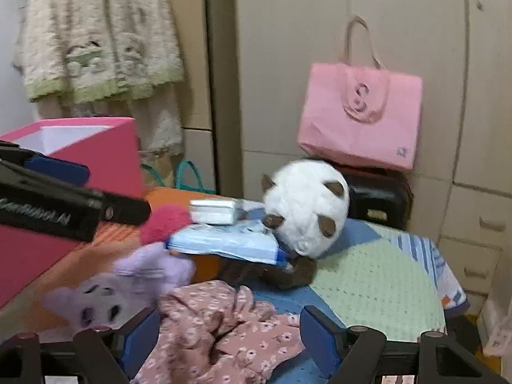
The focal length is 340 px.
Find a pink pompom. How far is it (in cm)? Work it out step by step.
Pixel: (165, 220)
Edges: (139, 237), (185, 208)
Size in the image = √((185 − 139)² + (237 − 208)²) = 54 px
True size ≈ 5.5 cm
Depth = focal length × true size ÷ size in the image = 340 × 5.5 ÷ 54 = 34.6 cm
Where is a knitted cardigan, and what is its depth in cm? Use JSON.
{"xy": [99, 36], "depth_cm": 85.7}
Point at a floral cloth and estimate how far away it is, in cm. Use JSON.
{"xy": [219, 348], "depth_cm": 19.2}
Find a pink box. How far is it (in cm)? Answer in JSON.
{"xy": [13, 258], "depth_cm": 26.6}
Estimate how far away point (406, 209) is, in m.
0.771
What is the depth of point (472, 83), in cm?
69.6
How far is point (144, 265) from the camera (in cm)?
24.6
